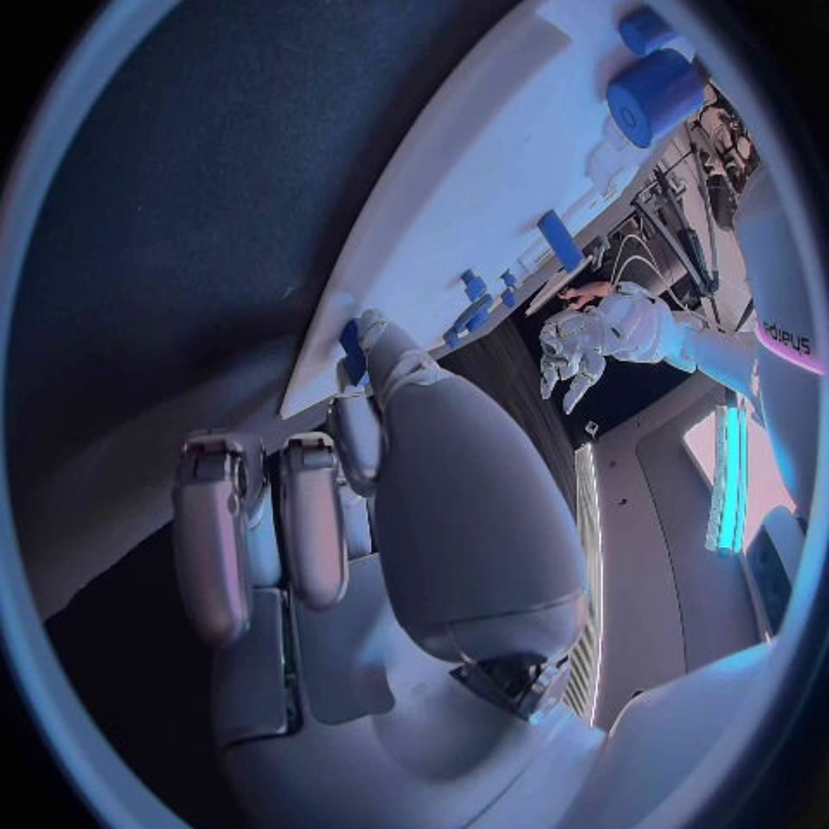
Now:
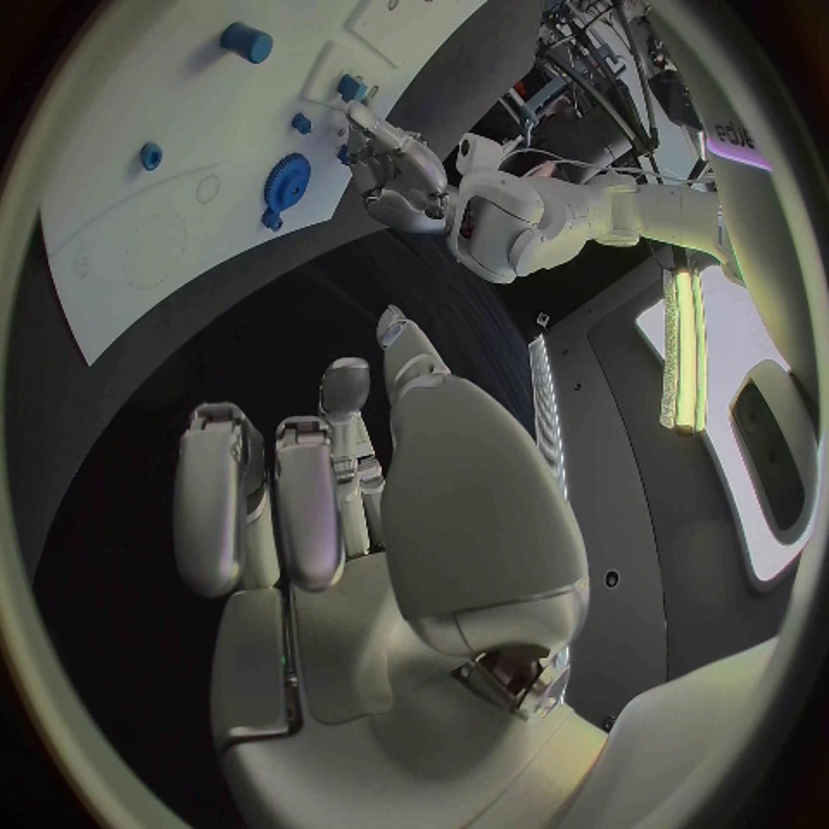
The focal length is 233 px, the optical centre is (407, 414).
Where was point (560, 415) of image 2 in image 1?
[603, 529]
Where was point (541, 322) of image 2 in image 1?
[590, 430]
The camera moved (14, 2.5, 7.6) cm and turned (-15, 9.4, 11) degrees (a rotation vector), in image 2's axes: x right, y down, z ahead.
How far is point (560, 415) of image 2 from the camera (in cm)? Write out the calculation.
In image 1: (603, 529)
Lens distortion: too large to triangulate
Estimated depth ≈ 179.8 cm
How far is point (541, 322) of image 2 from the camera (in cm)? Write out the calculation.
In image 1: (590, 430)
Lens distortion: too large to triangulate
Estimated depth ≈ 271.0 cm
